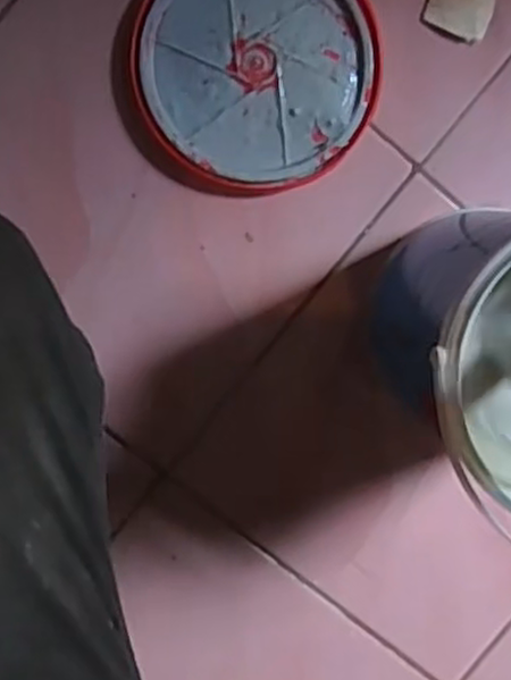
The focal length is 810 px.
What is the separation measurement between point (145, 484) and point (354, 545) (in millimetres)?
172

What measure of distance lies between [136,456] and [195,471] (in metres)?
0.048

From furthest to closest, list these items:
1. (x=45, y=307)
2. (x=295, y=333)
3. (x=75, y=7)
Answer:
(x=295, y=333) > (x=75, y=7) > (x=45, y=307)

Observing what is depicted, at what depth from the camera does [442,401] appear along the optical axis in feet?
1.457

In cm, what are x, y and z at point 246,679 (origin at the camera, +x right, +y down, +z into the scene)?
(-0.7, 27.0, 66.0)

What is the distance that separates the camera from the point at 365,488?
2.104ft

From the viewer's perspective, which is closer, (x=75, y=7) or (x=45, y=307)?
(x=45, y=307)

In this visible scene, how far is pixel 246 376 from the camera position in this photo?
0.621m

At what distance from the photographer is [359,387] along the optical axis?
0.625 metres

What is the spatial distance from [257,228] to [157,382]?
0.136 metres

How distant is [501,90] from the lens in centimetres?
60.4

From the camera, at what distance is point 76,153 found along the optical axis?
57.2cm

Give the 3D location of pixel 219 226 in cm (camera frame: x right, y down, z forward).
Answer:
(-2.6, -8.4, 59.4)

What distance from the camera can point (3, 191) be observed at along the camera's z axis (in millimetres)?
570

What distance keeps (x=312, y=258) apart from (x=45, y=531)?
0.323 metres

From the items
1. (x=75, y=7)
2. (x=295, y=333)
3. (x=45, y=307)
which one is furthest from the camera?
(x=295, y=333)

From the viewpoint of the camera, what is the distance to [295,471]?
0.641 metres

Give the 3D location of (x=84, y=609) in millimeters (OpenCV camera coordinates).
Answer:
(-77, 120, 368)

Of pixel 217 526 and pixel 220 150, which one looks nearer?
pixel 220 150

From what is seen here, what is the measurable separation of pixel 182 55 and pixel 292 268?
6.83 inches

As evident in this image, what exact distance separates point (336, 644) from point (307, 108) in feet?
1.381

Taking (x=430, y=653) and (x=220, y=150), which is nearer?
(x=220, y=150)

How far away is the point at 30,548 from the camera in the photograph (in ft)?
1.117
